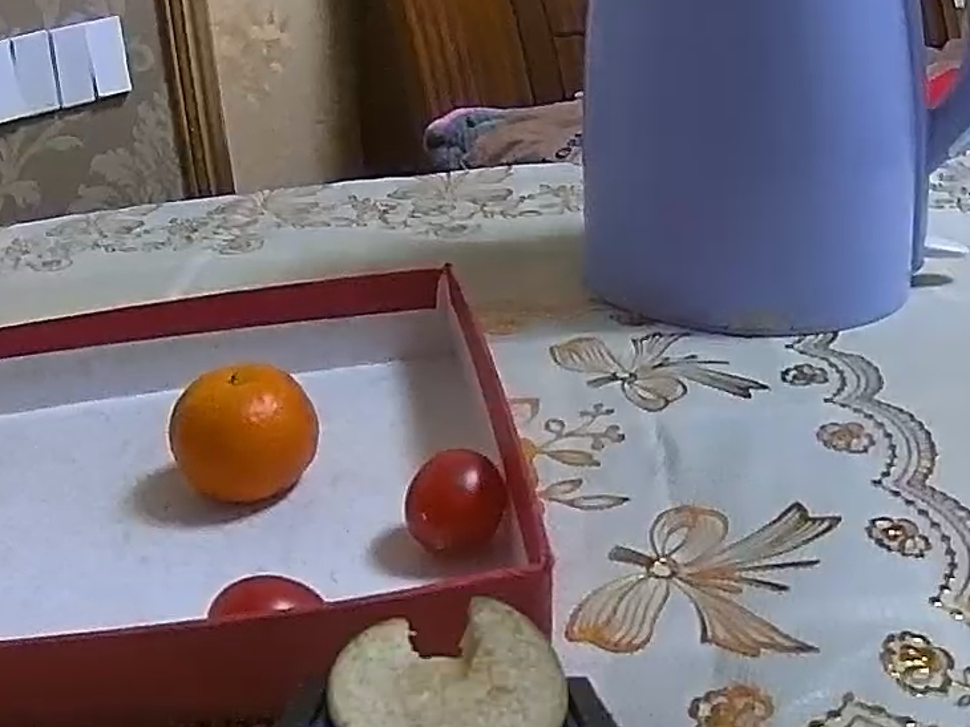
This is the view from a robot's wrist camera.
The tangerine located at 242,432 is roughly 4.3 cm across.
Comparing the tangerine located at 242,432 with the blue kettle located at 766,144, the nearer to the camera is the tangerine.
